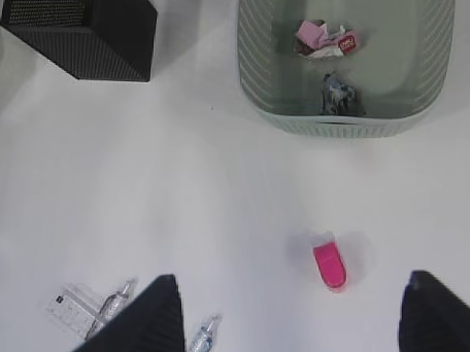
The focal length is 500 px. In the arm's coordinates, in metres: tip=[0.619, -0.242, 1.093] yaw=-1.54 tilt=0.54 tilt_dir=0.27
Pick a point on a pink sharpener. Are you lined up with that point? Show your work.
Pink sharpener: pixel (328, 257)
Spot straight below the gripper: (331, 245)
Gap right in the picture ≈ -0.002 m
Gap up in the picture ≈ -0.010 m
Picture right, in the arm's axes = (cos(yaw), sin(yaw)) = (cos(-1.54), sin(-1.54)) = (0.031, -1.000)
Picture up, in the arm's axes = (-sin(yaw), cos(yaw)) = (1.000, 0.031)
Move = gap right × picture right + gap up × picture up = -0.002 × (0.031, -1.000) + (-0.010) × (1.000, 0.031) = (-0.010, 0.002) m
New position = tip + move = (0.619, -0.242) + (-0.010, 0.002) = (0.609, -0.240) m
Distance to move = √((-0.010)² + 0.002²) = 0.010 m
Lined up (within 0.02 m)? 0.010 < 0.02, so yes
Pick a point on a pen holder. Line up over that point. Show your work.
Pen holder: pixel (76, 7)
Spot straight below the gripper: (331, 245)
Gap right in the picture ≈ -0.231 m
Gap up in the picture ≈ 0.218 m
Picture right, in the arm's axes = (cos(yaw), sin(yaw)) = (cos(-1.54), sin(-1.54)) = (0.031, -1.000)
Picture up, in the arm's axes = (-sin(yaw), cos(yaw)) = (1.000, 0.031)
Move = gap right × picture right + gap up × picture up = -0.231 × (0.031, -1.000) + 0.218 × (1.000, 0.031) = (0.211, 0.238) m
New position = tip + move = (0.619, -0.242) + (0.211, 0.238) = (0.830, -0.004) m
Distance to move = √(0.211² + 0.238²) = 0.318 m
Lined up before moving (within 0.02 m)? 0.318 ≥ 0.02, so no
